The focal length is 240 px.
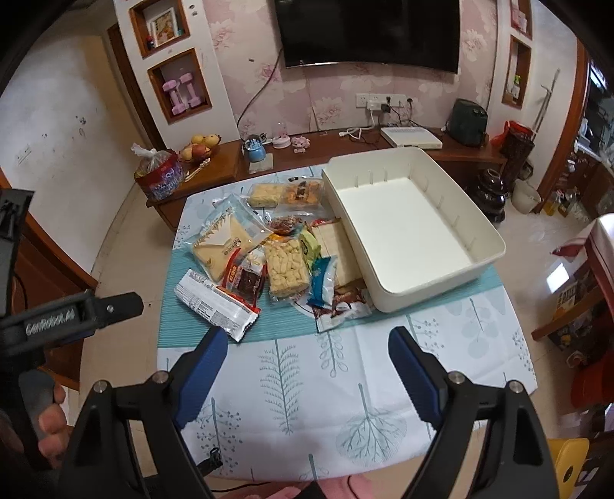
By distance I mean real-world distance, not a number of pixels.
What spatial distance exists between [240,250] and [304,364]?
0.213 metres

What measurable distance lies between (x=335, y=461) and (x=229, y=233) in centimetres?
40.7

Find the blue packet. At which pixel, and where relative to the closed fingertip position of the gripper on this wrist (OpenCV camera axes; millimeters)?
(322, 280), offset (21, -13, 218)

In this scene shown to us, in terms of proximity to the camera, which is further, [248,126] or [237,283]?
[248,126]

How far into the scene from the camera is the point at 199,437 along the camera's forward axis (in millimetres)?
259

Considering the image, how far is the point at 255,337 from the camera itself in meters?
0.347

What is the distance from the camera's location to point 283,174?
57.1 centimetres

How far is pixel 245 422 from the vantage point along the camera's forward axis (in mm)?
273

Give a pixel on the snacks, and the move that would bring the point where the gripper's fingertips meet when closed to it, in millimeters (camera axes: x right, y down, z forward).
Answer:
(268, 250), offset (-65, -60, 249)

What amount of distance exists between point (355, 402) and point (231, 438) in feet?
0.616

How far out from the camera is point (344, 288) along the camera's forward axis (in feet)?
1.210

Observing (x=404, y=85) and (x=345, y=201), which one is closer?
(x=345, y=201)

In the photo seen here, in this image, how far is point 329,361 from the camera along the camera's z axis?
315 millimetres

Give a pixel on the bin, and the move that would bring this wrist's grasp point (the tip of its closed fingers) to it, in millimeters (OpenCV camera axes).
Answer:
[479, 227], offset (304, -103, 202)

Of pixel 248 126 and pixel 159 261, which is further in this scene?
pixel 159 261

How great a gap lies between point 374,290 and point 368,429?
0.643ft

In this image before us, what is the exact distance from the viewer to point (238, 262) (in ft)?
1.257

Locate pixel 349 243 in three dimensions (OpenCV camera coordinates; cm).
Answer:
(7.1, -3.4, 38.8)

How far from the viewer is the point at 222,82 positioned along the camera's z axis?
88.1 centimetres

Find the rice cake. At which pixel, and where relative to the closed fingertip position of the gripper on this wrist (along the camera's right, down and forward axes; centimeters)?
(286, 268), offset (-3.4, -3.0, 22.9)

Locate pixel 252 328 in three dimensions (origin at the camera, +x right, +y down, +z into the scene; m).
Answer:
(-0.088, 0.102, 0.356)
